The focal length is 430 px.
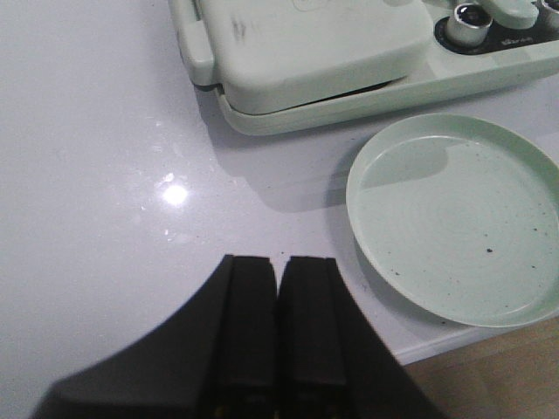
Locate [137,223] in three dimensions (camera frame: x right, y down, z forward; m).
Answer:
(-0.115, 0.027, 0.346)

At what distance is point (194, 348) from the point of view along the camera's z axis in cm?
7.4

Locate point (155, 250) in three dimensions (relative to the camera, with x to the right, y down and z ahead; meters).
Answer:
(-0.097, 0.047, 0.335)

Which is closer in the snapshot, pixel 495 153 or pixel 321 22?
pixel 321 22

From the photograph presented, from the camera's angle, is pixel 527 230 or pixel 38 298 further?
pixel 527 230

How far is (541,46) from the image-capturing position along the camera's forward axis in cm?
37.1

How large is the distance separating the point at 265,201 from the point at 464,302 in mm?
169

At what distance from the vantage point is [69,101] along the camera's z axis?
0.409 meters

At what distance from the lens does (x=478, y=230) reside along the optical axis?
0.343 metres

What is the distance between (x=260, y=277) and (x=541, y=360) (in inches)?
46.58

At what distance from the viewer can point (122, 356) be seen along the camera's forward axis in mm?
71

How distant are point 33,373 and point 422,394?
303mm

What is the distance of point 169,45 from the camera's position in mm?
450

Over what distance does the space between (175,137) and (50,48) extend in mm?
179

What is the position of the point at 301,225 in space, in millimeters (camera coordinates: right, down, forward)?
(18, 29, 347)

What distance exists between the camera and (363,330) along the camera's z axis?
3.31 inches

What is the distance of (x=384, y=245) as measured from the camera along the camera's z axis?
1.094 ft

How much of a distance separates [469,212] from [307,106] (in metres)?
0.158

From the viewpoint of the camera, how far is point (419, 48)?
12.58 inches

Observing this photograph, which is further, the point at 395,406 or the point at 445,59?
the point at 445,59

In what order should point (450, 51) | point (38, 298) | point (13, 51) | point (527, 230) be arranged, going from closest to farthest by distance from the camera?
point (38, 298), point (527, 230), point (450, 51), point (13, 51)

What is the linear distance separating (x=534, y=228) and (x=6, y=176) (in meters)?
0.436

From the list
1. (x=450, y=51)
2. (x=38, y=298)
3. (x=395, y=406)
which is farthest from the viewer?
(x=450, y=51)
